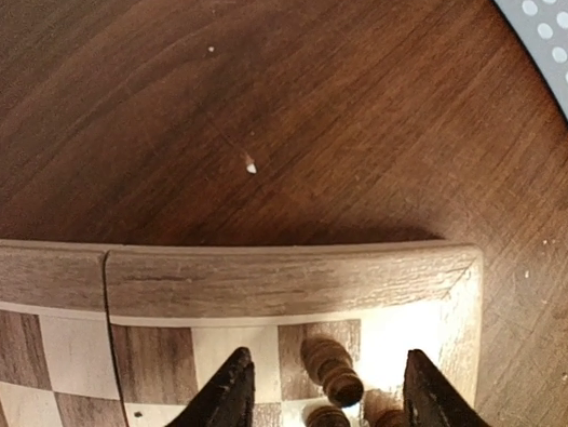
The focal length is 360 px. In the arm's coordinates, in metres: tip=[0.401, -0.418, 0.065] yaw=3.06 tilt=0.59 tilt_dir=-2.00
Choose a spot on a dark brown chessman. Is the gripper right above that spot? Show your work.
Dark brown chessman: at (327, 361)
Where the gripper would land: (314, 341)
Error right in the image ~ 0.002 m
Error up in the image ~ -0.005 m
Image right, in the arm's axes = (cos(yaw), sin(yaw)) = (cos(3.06), sin(3.06)) = (-0.997, 0.082)
Image up, in the arm's axes = (-sin(yaw), cos(yaw)) = (-0.082, -0.997)
Move = error right * image right + error up * image up = 0.002 * (-0.997, 0.082) + (-0.005) * (-0.082, -0.997) = (-0.002, 0.005) m
New position = tip + move = (0.401, -0.418) + (-0.002, 0.005) = (0.399, -0.413) m
Length of the move = sqrt((-0.002)**2 + 0.005**2) = 0.005 m
Lined up (within 0.02 m)? 0.005 < 0.02, so yes
